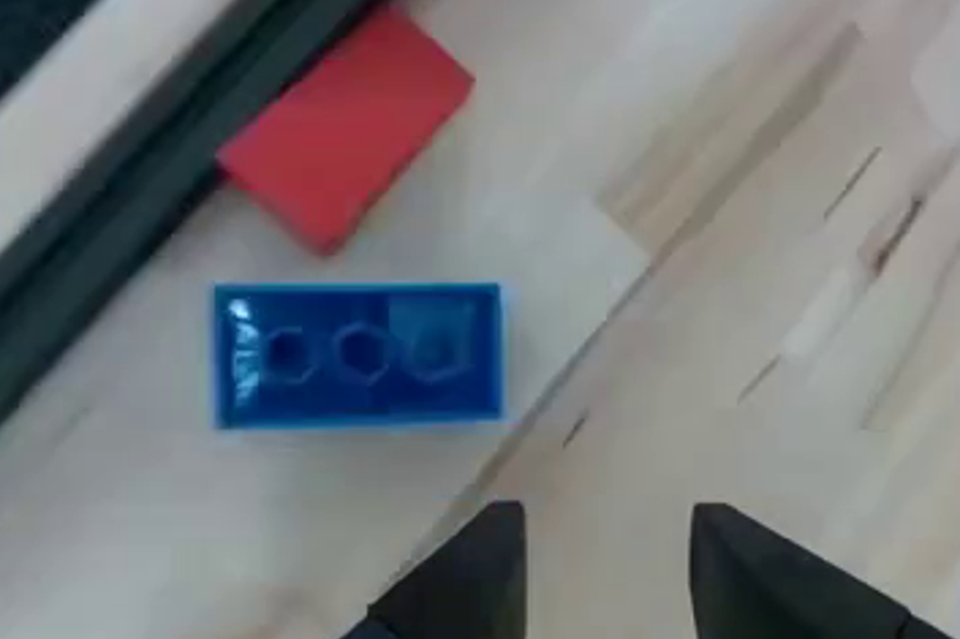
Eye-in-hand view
Q1. How far away along the pointing direction is the red block at x=352, y=129 from the gripper fingertips?
A1. Roughly 11.2 cm.

Q2. The blue block at x=354, y=354: still ahead of the fingertips after they advance 7 cm in the direction they face?
A2. yes

Q3. Is the blue block at x=354, y=354 sitting left or right of the fingertips?
A3. Left, that's it.

